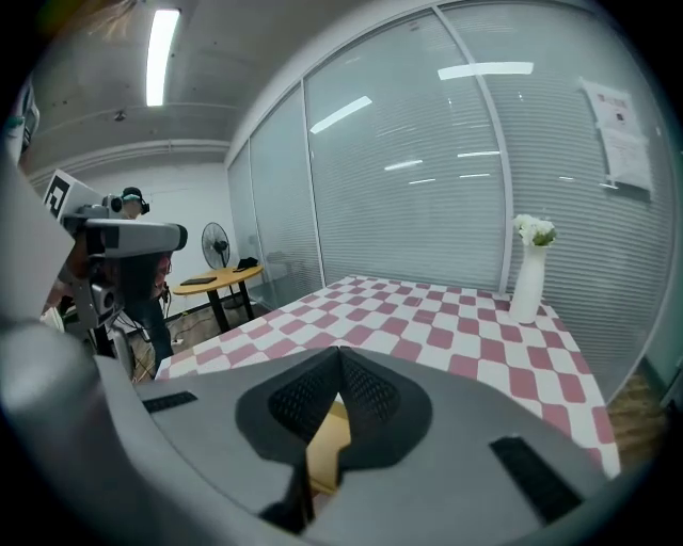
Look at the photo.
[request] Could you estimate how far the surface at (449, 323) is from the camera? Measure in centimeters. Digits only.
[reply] 41.3
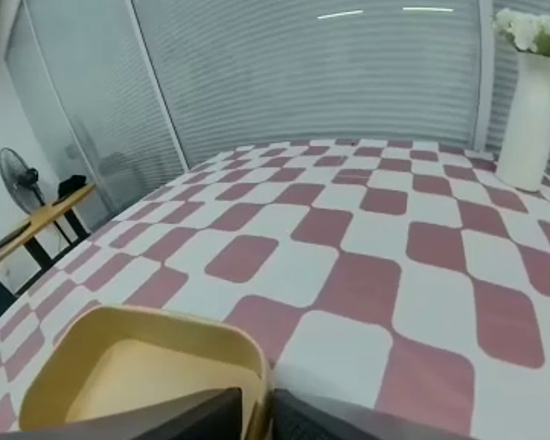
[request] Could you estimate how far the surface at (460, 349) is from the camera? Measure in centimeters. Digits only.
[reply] 12.3
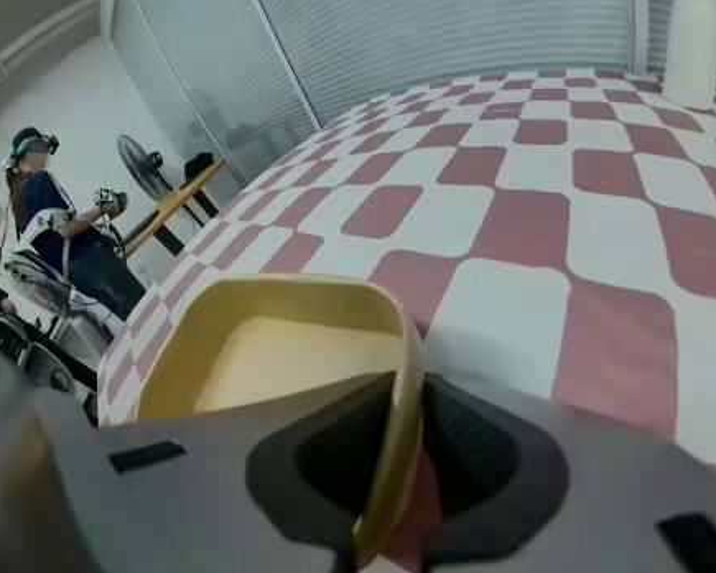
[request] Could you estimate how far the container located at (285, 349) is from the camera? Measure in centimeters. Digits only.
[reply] 16.9
